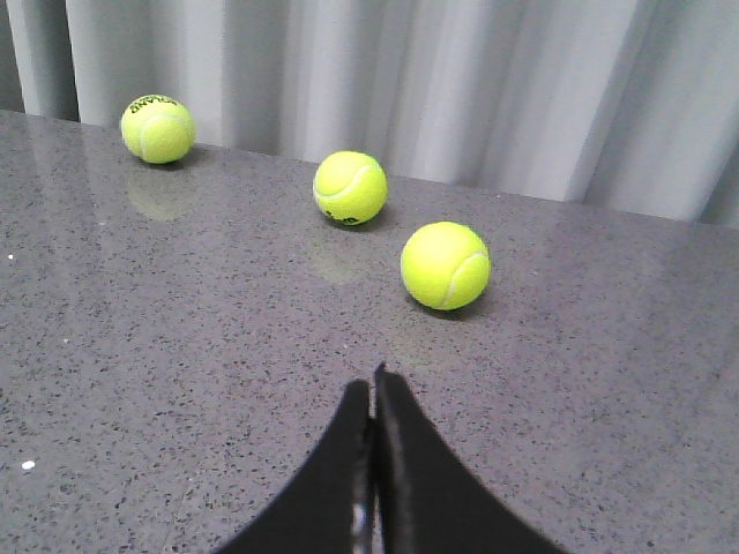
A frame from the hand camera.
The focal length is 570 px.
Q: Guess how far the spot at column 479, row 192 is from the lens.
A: Approximately 644 mm.
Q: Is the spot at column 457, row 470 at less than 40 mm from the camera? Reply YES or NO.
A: NO
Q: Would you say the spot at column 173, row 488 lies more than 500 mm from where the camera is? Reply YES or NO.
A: NO
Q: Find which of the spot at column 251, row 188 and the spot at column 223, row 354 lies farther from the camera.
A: The spot at column 251, row 188 is more distant.
